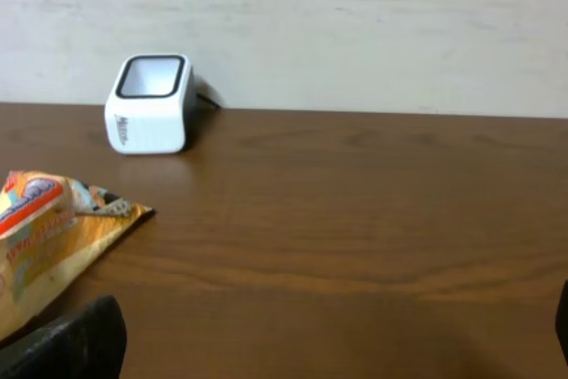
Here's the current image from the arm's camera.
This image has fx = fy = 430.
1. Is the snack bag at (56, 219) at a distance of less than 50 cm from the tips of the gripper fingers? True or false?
true
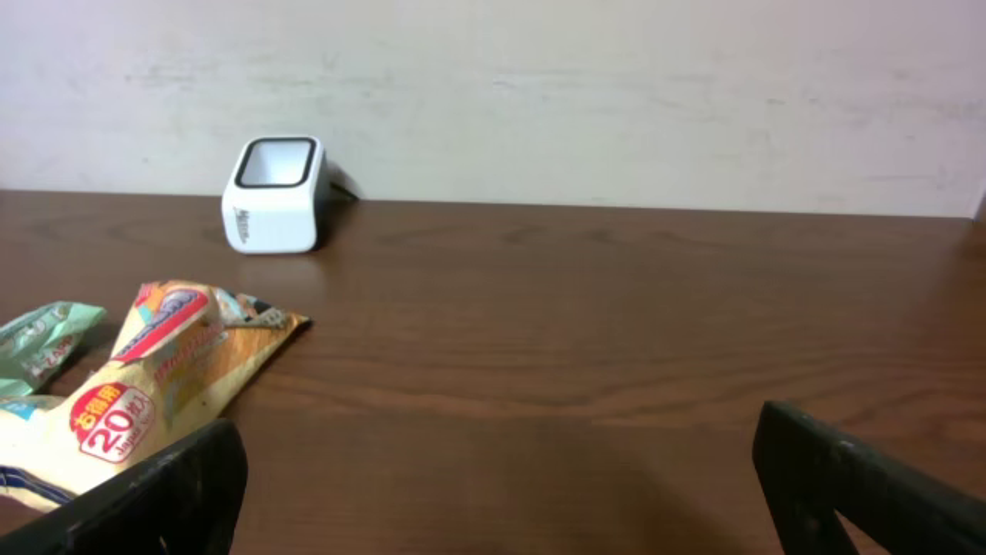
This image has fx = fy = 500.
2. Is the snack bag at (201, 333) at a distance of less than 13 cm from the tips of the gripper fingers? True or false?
false
